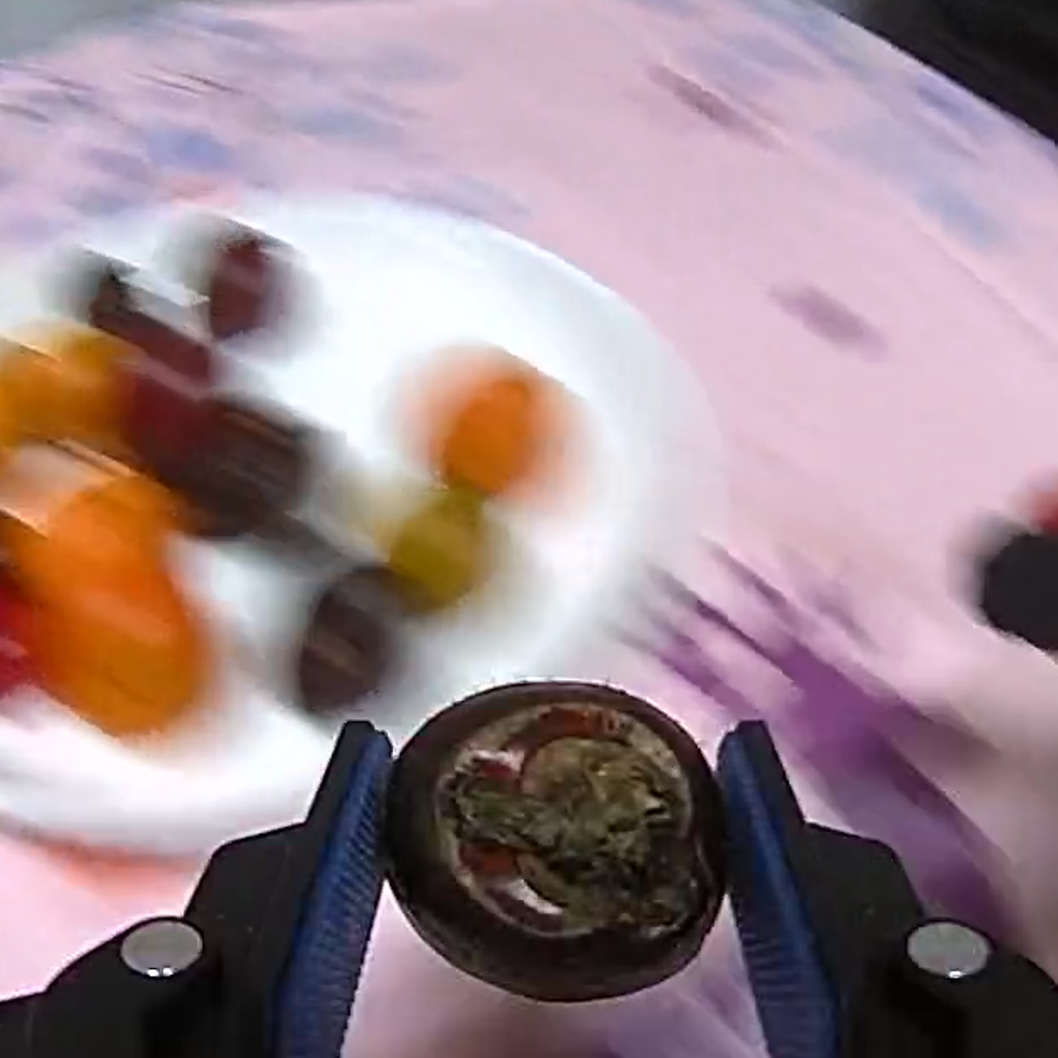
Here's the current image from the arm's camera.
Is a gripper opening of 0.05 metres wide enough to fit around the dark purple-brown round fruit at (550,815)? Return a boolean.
True
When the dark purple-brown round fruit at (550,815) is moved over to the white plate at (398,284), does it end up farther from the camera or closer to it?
farther
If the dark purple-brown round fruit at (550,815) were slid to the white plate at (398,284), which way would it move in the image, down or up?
up
